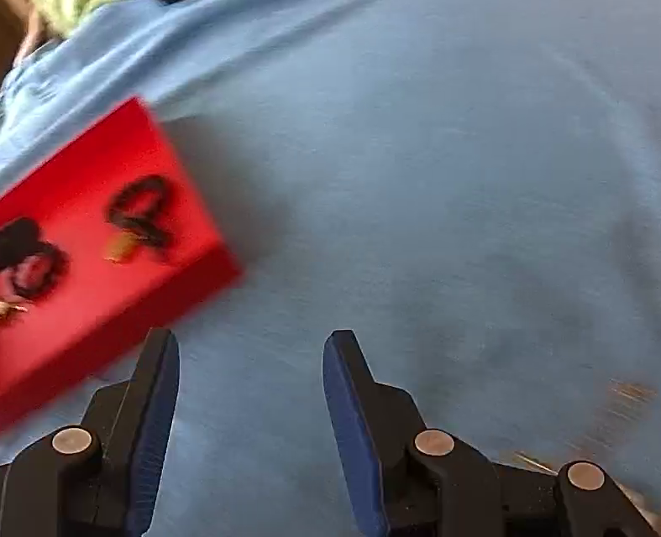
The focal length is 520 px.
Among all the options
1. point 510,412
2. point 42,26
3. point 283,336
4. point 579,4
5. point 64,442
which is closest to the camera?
point 64,442

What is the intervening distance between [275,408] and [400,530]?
0.569 ft

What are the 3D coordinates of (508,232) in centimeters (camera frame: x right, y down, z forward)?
(8.9, -1.6, 24.4)

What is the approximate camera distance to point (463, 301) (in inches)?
9.21

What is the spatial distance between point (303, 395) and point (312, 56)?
0.296 metres

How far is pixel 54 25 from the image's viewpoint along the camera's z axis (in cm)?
67.3

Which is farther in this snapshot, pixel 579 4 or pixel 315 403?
pixel 579 4

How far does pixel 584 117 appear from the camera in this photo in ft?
0.857

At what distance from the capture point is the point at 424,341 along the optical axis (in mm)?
230

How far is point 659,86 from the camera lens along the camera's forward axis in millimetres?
248

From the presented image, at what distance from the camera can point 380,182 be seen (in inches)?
11.71

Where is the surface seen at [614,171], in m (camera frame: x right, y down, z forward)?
(0.150, -0.045, 0.236)

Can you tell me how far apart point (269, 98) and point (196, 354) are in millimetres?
224

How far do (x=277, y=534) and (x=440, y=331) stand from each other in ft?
0.373

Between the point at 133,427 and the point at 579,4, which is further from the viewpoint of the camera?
the point at 579,4

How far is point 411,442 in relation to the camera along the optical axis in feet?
0.274

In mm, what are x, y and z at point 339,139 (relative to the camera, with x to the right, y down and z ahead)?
(7, -85, 334)

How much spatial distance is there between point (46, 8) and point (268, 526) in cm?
77.8

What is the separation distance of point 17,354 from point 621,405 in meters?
0.372

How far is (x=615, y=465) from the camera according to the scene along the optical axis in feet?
0.544

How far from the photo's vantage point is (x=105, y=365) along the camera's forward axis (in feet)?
0.945

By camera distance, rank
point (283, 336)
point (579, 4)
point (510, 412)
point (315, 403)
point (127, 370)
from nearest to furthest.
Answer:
point (510, 412) → point (315, 403) → point (283, 336) → point (127, 370) → point (579, 4)
